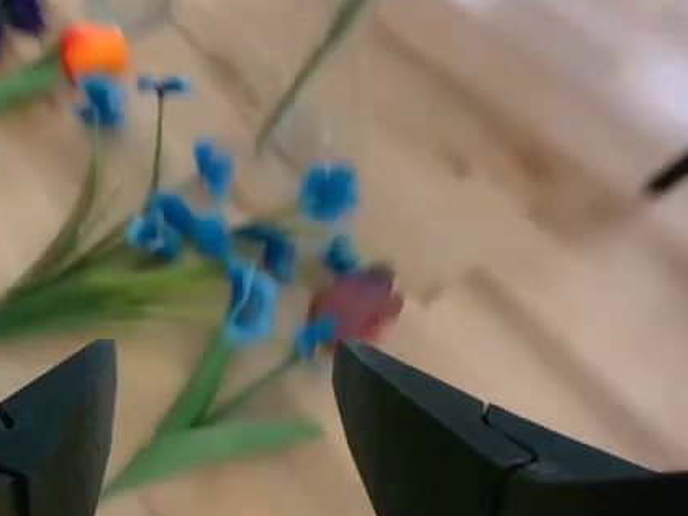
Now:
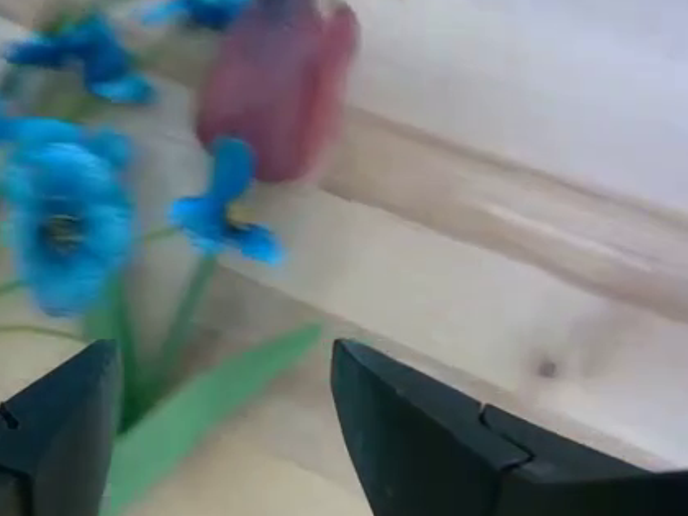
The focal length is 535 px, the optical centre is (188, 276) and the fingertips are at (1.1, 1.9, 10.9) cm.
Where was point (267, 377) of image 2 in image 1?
[284, 441]
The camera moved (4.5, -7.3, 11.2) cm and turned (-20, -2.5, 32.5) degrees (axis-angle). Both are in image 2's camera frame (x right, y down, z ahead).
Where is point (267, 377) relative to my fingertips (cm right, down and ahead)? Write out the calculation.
In image 1: (284, 441)
Lens distortion: small
With the camera's turn undone = (284, 441) rotated by (20, 2.5, -32.5) degrees = (326, 178)
Disparity in y = 178 - 377 = -199 px
Pixels from centre = 178 - 276 = -98 px
Depth = (focal length * move down - pixels from centre * move ahead) / disparity = (535 * (-7.3) - (-98) * 11.2) / (-199) = (-3905.5 - (-1097.6)) / (-199) = -2807.9 / (-199) = 14.1 cm
Right of the camera = (x - centre x) * depth / focal length = (267 - 188) * 14.1 / 535 = 2.1 cm
Down from the camera = (y - centre y) * depth / focal length = (377 - 276) * 14.1 / 535 = 2.7 cm
Offset = (right, down, depth) - fingertips = (2.1, 2.7, 14.1) - (1.1, 1.9, 10.9) = (1.0, 0.8, 3.2) cm
Between the fingers? no
